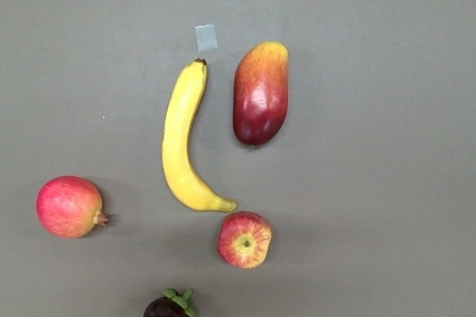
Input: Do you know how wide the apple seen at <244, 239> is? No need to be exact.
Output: About 57 mm, judging by the image.
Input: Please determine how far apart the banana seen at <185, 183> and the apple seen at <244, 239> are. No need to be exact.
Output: Approximately 99 mm.
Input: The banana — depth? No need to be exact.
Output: 529 mm, roughly.
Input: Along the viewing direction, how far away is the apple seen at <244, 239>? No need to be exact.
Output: 510 mm from the camera.
